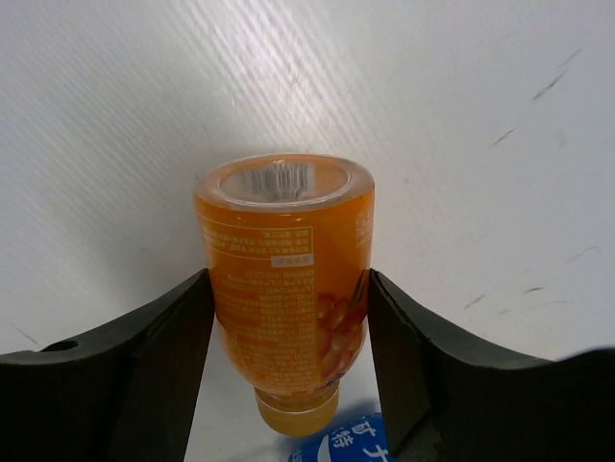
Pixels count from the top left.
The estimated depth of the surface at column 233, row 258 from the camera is 121 millimetres.
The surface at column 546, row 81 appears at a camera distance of 208 millimetres.
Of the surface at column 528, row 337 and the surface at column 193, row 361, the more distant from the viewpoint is the surface at column 528, row 337.
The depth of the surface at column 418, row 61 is 193 millimetres.
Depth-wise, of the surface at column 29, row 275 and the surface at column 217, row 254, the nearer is the surface at column 217, row 254.
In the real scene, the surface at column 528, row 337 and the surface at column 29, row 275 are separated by 312 millimetres, point to point.
